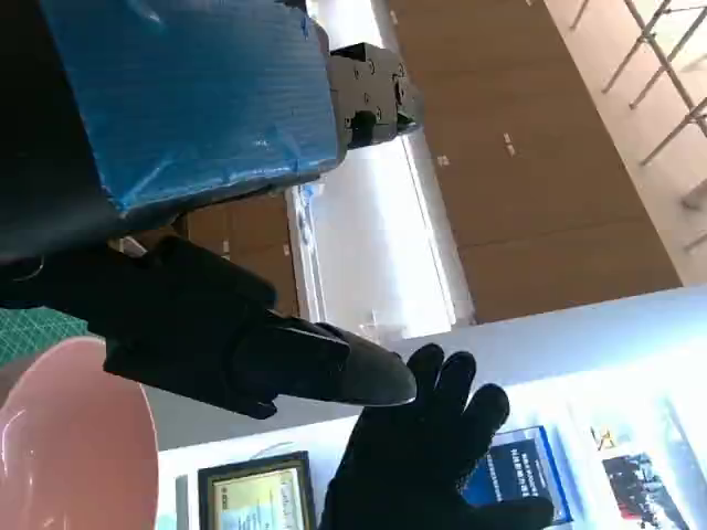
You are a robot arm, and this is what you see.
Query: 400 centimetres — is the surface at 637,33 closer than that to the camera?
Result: yes
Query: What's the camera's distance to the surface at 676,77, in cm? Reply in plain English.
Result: From the viewpoint of this photo, the surface at 676,77 is 226.0 centimetres away.
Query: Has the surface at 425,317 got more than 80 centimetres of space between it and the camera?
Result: yes
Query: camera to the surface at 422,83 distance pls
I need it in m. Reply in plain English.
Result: The surface at 422,83 appears at a camera distance of 2.146 metres.
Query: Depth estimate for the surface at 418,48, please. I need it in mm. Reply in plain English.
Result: In this image, the depth of the surface at 418,48 is roughly 2239 millimetres.
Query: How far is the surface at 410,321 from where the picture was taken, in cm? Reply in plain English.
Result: The depth of the surface at 410,321 is 193.6 centimetres.
